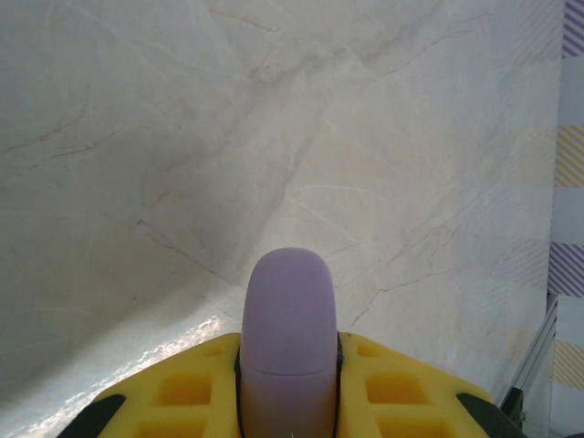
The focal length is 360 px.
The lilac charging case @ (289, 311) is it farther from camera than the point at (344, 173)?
No
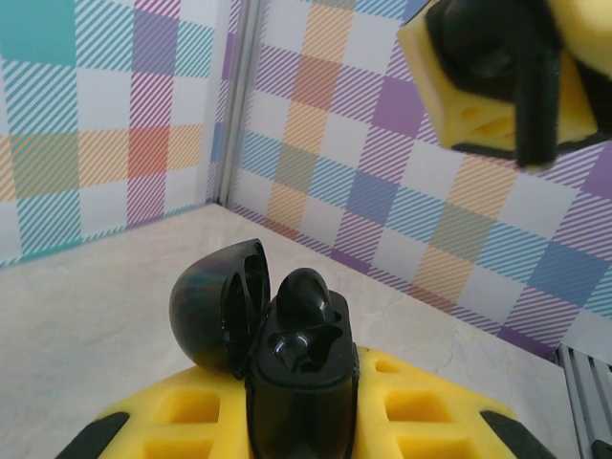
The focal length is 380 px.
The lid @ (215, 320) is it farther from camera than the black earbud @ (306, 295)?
No
